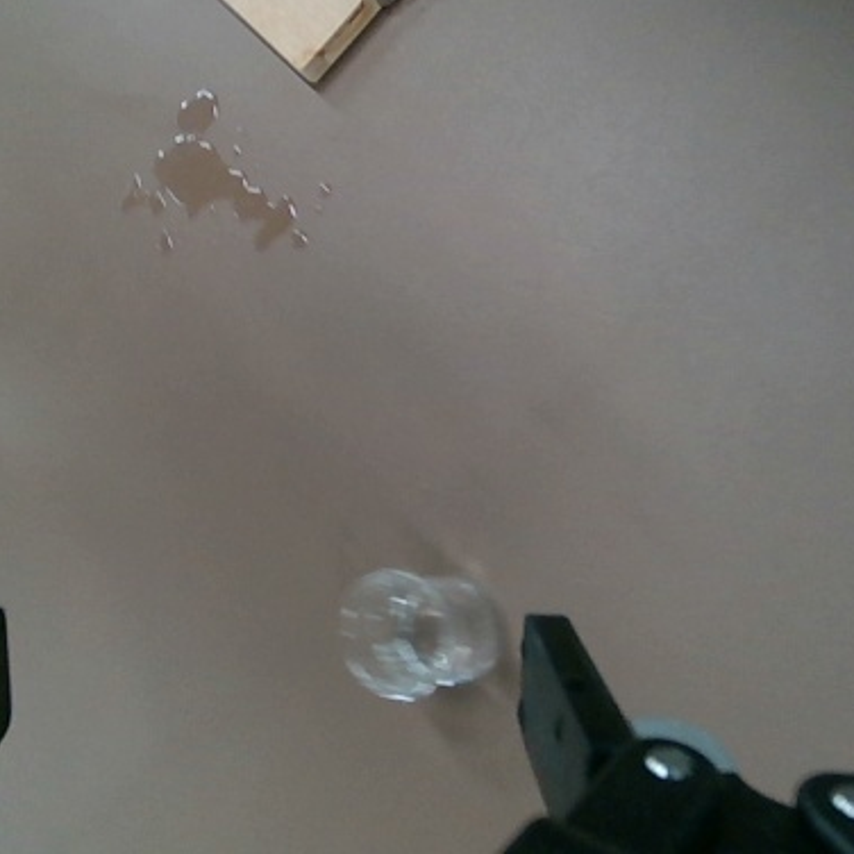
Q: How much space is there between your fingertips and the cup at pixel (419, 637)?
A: 257 millimetres.
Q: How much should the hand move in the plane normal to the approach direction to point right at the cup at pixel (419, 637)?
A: Right: 53 millimetres, down: 115 millimetres.
